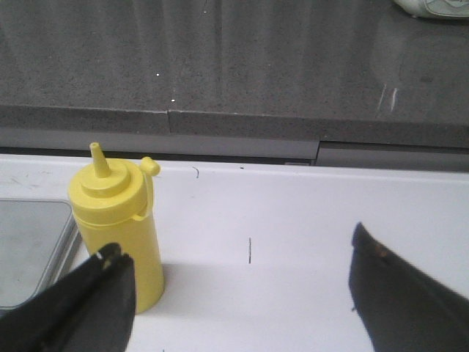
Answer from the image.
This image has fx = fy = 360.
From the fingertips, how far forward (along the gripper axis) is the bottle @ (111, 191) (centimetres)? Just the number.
15.3
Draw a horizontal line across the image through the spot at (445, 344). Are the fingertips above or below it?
above
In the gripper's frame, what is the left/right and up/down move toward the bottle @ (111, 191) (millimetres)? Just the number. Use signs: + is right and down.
(-96, 42)
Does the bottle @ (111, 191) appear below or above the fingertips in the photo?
above
